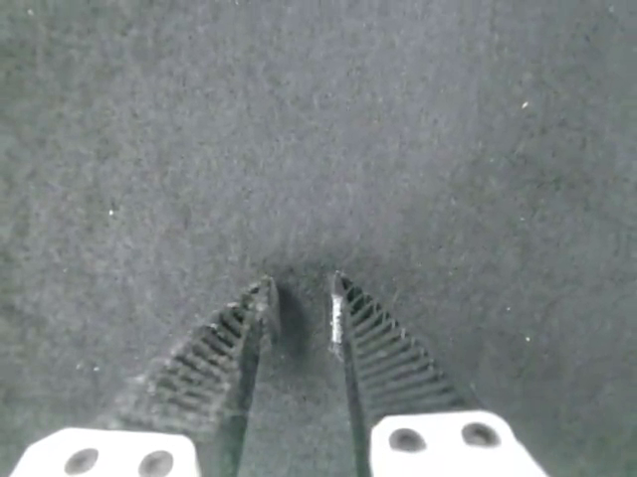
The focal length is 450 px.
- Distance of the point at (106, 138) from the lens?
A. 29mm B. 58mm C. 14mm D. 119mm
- D
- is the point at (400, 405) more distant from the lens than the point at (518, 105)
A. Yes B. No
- B
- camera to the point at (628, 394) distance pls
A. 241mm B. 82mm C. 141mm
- C
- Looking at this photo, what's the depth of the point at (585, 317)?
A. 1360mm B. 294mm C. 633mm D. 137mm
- D
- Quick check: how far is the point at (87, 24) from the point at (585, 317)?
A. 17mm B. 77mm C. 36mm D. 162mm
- D
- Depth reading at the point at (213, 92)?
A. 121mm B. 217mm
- A
